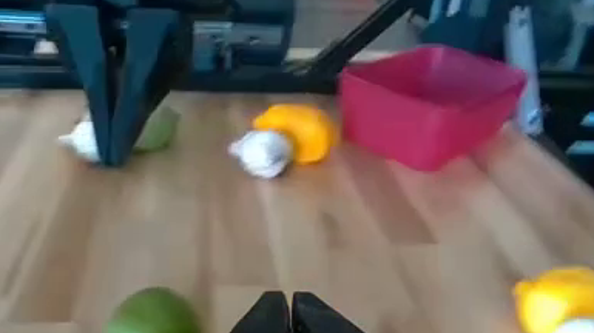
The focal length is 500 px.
Ignore everything else; how wide is the garlic bulb seen at (263, 150) (mm)? Digits only.
Answer:
45
Straight-line distance, the garlic bulb seen at (263, 150) to the yellow plastic lemon seen at (571, 293) (mm)? Digits only.
Answer:
247
Which lies at the greater depth: the garlic bulb seen at (263, 150) or the yellow plastic lemon seen at (571, 293)?
Answer:
garlic bulb
